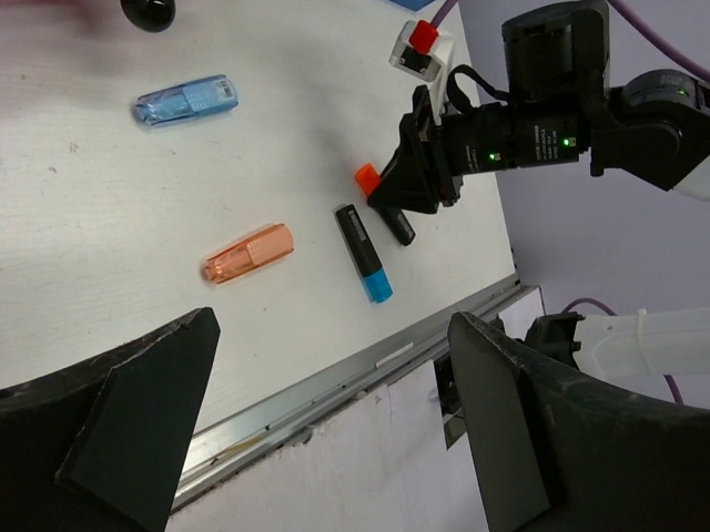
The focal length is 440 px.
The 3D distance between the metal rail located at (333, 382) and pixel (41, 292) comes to 10 inches.
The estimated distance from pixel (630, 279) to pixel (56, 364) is 31 inches.
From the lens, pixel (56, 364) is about 10 inches away.
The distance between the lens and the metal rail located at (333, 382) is 16 inches.
